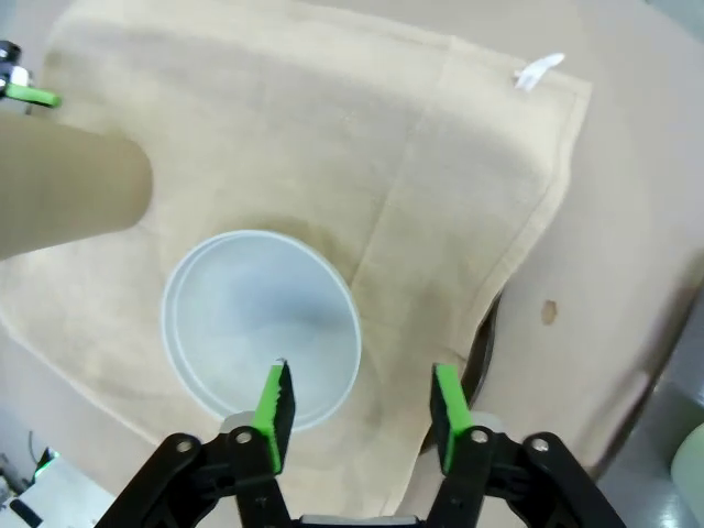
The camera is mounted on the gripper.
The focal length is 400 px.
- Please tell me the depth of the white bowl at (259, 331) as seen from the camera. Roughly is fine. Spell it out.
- Twenty-three centimetres
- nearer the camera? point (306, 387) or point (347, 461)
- Point (306, 387)
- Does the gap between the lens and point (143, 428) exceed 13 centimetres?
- Yes
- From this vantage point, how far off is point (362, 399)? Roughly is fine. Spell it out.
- Twenty-six centimetres
